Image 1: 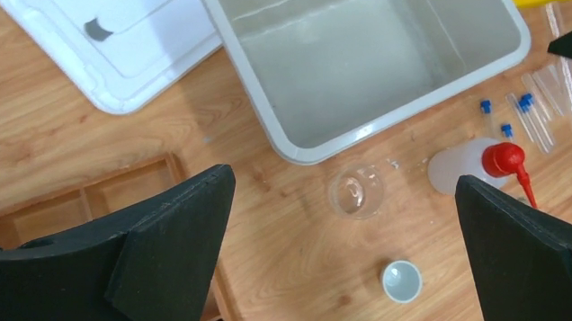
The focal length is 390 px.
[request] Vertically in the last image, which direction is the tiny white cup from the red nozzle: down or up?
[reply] Down
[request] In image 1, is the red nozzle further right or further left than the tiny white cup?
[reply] Right
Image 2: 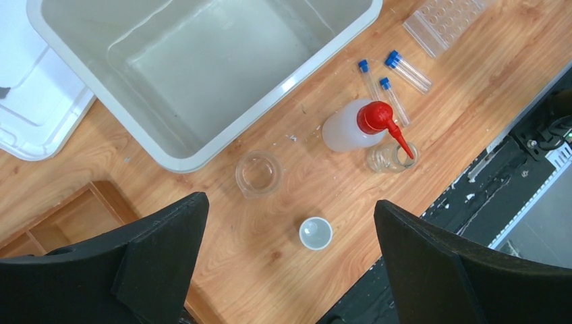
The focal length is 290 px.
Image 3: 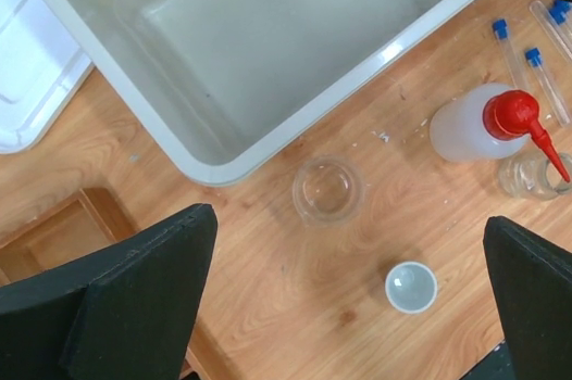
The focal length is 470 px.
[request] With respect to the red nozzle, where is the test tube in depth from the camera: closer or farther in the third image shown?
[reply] Farther
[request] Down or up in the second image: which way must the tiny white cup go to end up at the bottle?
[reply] Up
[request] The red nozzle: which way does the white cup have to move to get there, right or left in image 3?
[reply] Right
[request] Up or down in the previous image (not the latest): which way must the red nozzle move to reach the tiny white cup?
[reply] Down
